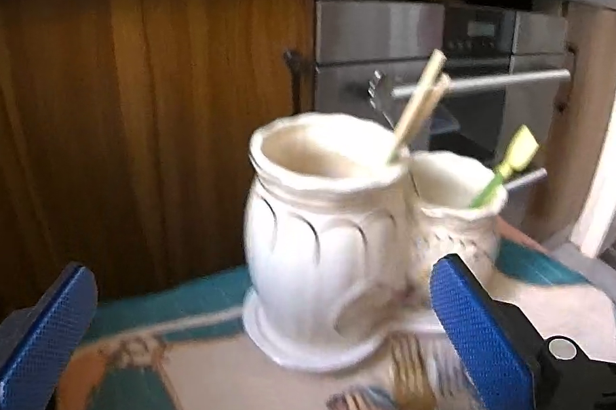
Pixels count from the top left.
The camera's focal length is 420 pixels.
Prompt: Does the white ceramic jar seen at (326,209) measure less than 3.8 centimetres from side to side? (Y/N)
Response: N

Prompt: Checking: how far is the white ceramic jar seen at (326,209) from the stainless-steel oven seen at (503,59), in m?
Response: 0.574 metres

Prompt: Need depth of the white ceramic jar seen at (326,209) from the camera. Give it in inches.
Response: 7.6 inches

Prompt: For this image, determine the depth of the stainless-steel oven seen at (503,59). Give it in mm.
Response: 599 millimetres

